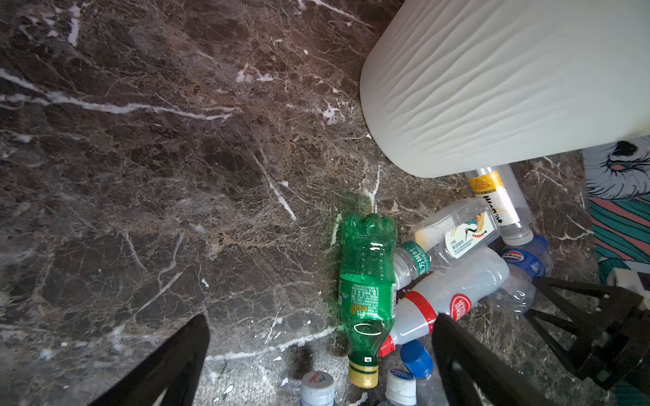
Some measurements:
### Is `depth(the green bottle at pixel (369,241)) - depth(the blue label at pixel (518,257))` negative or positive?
negative

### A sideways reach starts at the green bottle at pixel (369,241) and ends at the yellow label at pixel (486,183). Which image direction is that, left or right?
right

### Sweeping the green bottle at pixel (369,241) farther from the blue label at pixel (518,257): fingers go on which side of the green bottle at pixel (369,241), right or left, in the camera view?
right

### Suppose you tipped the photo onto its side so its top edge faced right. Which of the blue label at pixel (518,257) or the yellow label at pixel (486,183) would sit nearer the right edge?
the yellow label

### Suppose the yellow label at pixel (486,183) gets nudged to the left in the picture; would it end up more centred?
yes

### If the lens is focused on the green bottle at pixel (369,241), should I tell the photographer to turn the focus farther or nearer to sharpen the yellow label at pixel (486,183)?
farther

